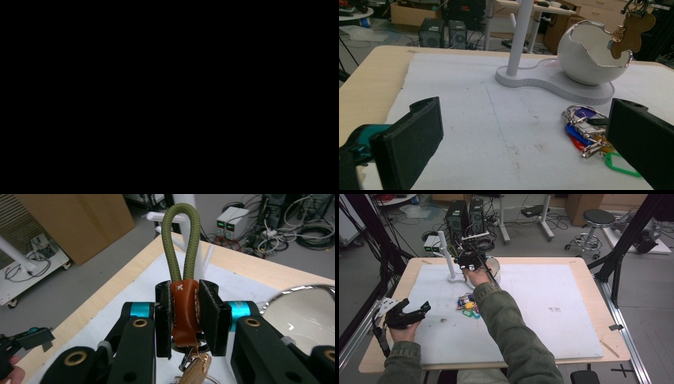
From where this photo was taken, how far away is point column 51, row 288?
Around 1618 millimetres.
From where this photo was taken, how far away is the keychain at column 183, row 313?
Around 89 millimetres.
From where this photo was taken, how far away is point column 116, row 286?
Around 453 millimetres.
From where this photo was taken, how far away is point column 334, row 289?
Around 168 millimetres.
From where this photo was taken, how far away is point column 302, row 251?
Around 1154 millimetres.
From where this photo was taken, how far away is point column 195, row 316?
Around 91 millimetres.
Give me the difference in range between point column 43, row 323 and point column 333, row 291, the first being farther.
Around 1201 millimetres.
